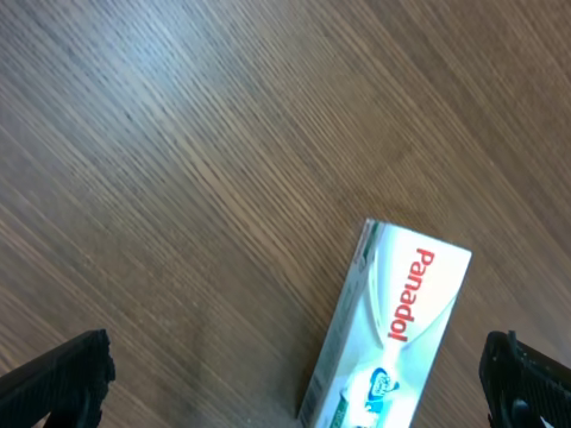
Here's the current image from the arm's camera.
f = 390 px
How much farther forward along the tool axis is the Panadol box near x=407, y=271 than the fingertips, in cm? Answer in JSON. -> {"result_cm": 8.8}
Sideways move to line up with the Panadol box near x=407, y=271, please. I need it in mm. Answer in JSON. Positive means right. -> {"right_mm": 54}
